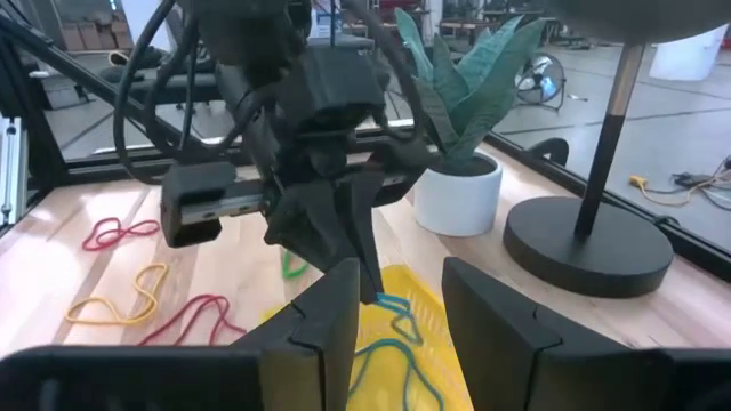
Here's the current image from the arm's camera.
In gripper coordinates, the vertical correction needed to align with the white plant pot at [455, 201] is 3.1 inches down.
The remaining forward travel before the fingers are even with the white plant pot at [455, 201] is 11.3 inches.
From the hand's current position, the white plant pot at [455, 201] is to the right.
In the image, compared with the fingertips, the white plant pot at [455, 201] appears higher.
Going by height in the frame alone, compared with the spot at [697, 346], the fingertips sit higher.
